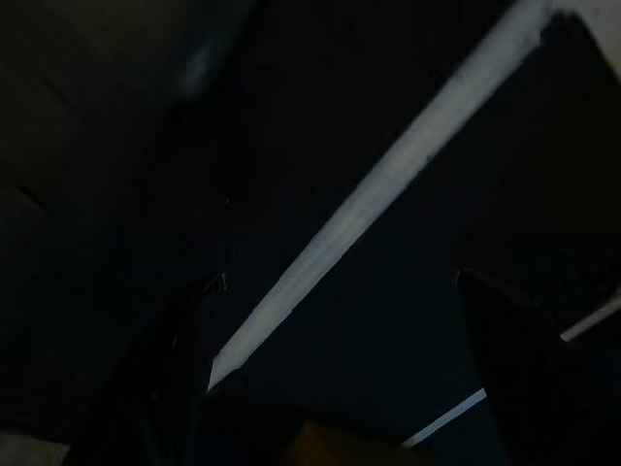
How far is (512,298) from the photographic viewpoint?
8.7 centimetres
